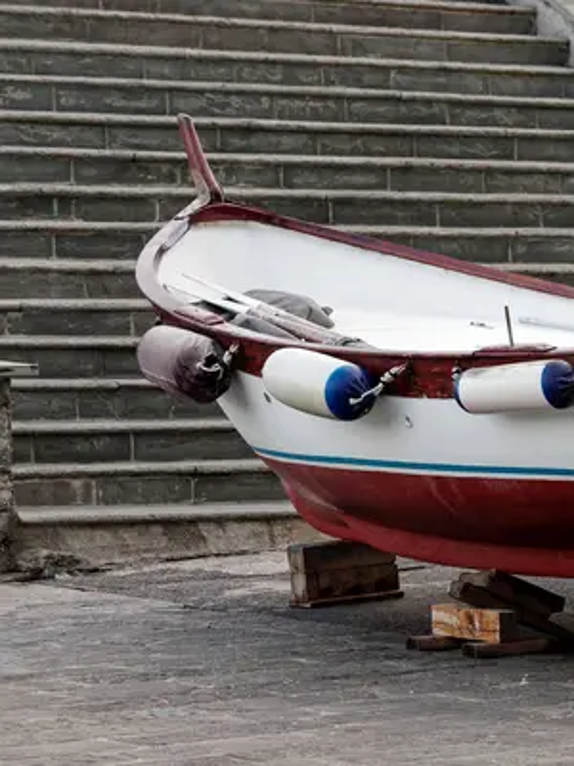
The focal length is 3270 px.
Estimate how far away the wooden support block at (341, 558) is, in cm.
1147.8
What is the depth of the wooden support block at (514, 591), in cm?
1000.7
